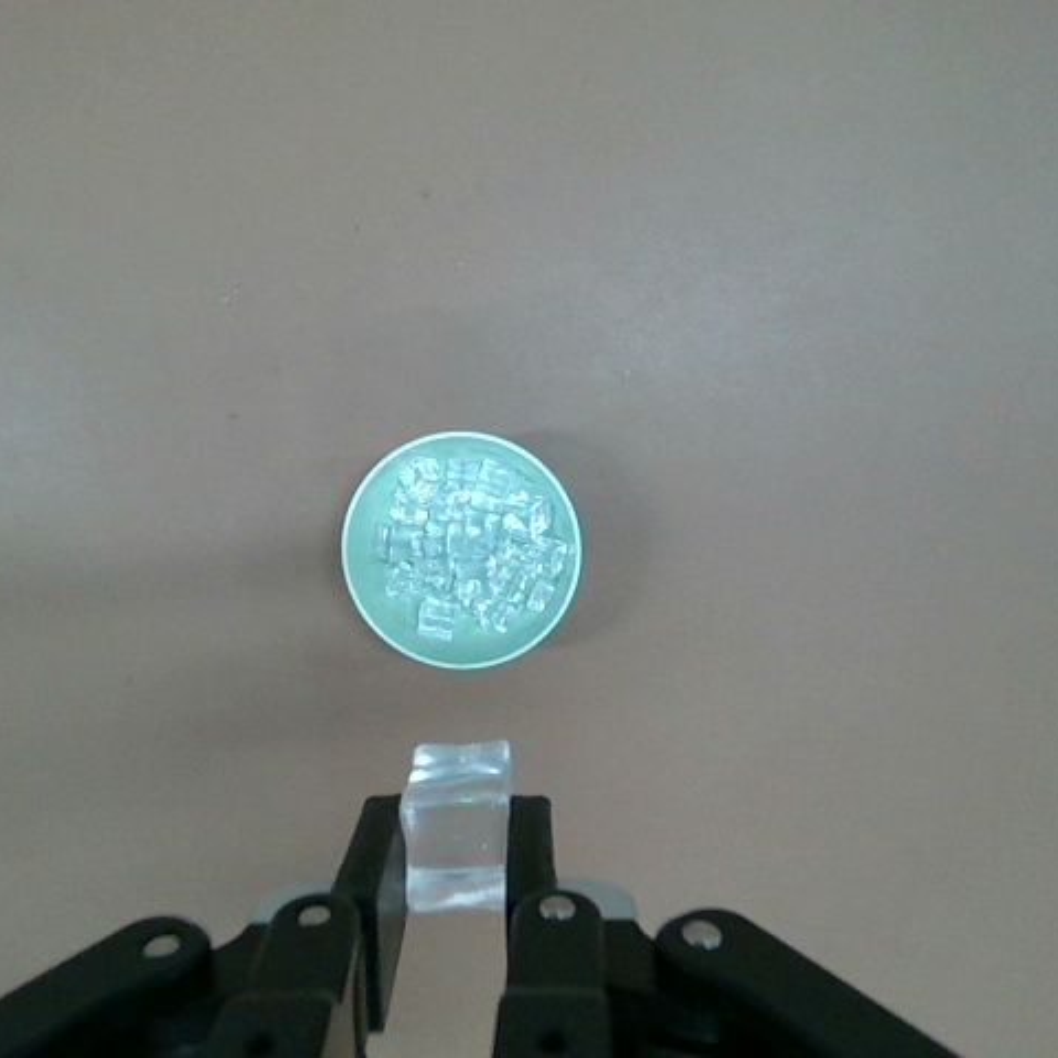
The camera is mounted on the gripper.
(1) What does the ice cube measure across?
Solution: around 18 mm
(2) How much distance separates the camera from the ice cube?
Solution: around 144 mm
